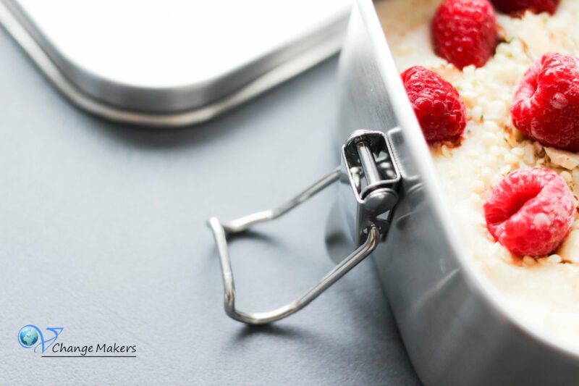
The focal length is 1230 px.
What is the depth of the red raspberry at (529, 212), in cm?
27.3
